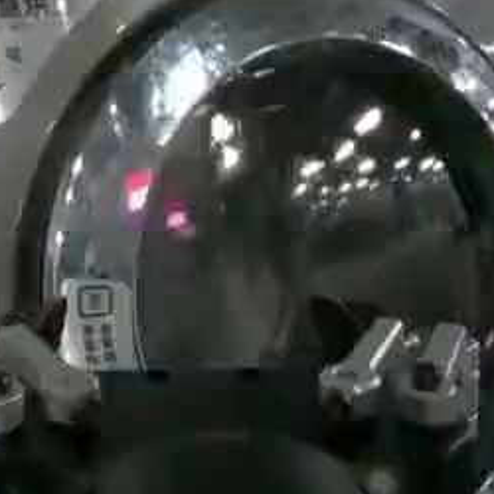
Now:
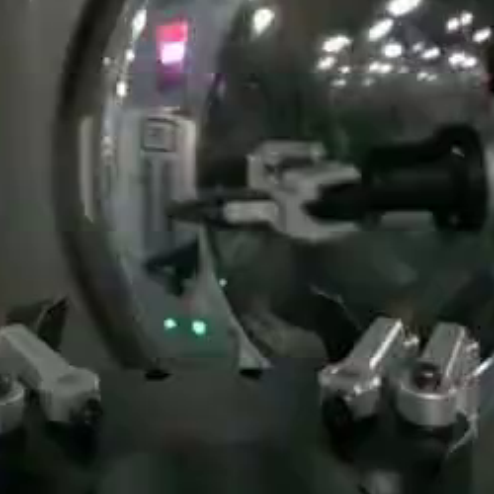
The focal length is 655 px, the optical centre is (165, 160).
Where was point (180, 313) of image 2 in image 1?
hidden
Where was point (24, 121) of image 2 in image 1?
out of view
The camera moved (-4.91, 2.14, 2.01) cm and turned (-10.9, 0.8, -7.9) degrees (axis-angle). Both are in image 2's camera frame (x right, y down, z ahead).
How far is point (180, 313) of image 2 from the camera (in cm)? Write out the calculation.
Match in image 1: hidden, so can't triangulate
Estimated depth ≈ 50.8 cm
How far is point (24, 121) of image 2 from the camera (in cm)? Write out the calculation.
Match in image 1: out of view, so can't triangulate
Estimated depth ≈ 48.6 cm
